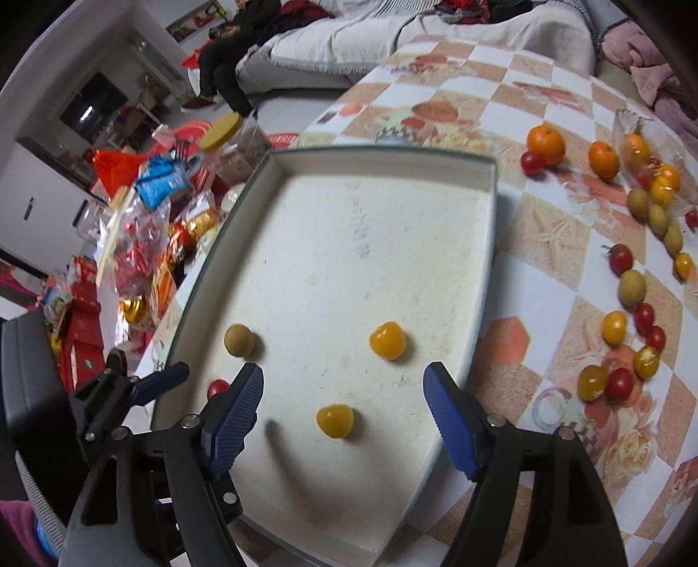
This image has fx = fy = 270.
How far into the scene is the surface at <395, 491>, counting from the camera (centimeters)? About 13.2 cm.
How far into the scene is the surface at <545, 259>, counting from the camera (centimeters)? 14.7 cm from the camera.
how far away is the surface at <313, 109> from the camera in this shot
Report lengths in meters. About 1.254 m.
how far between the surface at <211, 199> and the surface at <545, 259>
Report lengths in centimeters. 60.9 cm or so.
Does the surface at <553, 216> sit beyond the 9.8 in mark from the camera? no
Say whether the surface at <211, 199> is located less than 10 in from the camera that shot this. no
